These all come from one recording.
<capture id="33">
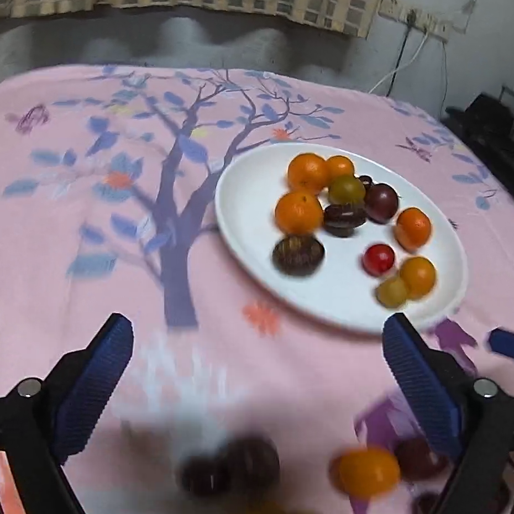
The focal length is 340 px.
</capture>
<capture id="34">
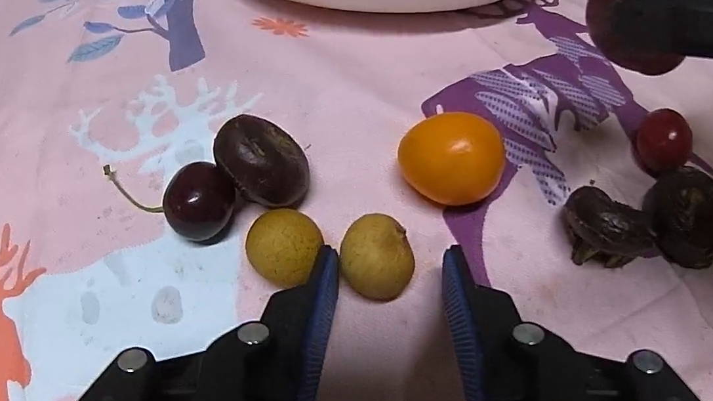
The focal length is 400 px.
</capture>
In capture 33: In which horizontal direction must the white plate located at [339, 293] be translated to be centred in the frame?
left
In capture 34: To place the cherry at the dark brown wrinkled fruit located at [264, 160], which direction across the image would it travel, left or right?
left
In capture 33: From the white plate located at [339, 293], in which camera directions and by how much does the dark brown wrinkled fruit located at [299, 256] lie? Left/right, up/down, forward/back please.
0.034 metres to the left / 0.032 metres up / 0.004 metres back
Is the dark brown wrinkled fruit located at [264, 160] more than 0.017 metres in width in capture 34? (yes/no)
yes
